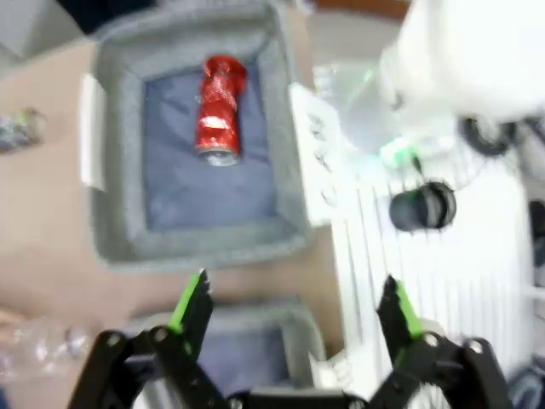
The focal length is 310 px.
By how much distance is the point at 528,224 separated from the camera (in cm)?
52.8

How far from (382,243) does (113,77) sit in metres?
0.488

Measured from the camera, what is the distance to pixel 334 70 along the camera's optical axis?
1.747 ft

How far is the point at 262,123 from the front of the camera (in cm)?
38.4

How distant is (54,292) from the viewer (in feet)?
1.185

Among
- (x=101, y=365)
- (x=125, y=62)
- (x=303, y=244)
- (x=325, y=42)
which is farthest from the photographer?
(x=325, y=42)

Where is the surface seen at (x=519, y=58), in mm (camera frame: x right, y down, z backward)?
(200, -122, -170)

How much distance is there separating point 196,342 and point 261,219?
0.834 ft

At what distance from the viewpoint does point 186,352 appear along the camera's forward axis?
0.090 m

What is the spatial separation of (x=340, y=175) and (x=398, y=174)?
0.857 feet

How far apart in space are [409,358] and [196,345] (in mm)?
81

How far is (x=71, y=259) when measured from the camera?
36.7cm

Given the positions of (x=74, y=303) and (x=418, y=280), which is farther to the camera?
(x=418, y=280)

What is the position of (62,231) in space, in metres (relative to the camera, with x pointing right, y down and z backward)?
(-0.301, 0.032, -0.371)

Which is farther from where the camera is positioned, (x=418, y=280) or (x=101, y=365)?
(x=418, y=280)

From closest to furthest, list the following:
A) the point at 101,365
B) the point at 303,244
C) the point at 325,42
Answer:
the point at 101,365, the point at 303,244, the point at 325,42

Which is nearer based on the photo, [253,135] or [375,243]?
[253,135]

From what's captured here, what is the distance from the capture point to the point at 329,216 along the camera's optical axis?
28.4 cm

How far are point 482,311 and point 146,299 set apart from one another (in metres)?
0.613

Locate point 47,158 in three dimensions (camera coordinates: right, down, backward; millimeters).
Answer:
(-347, -78, -383)

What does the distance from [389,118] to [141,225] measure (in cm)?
36.7

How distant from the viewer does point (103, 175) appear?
0.304 metres

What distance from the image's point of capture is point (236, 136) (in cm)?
34.8
